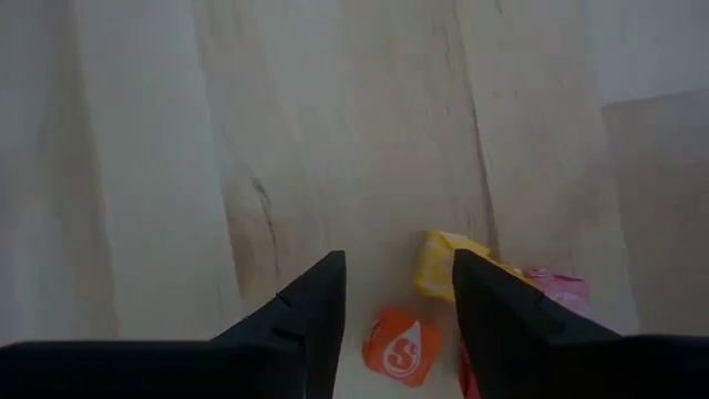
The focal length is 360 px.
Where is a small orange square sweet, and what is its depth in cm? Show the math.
Position in the image: (402, 344)
Edge pixels: (370, 331), (434, 363)
Size in the image = sqrt((434 - 370)**2 + (363 - 331)**2) = 72 px
True size ~ 2.3 cm
Distance = focal length * true size / size in the image = 360 * 2.3 / 72 = 11.5 cm
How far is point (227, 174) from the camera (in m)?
0.121
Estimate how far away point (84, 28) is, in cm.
12.1
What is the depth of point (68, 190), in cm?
12.0
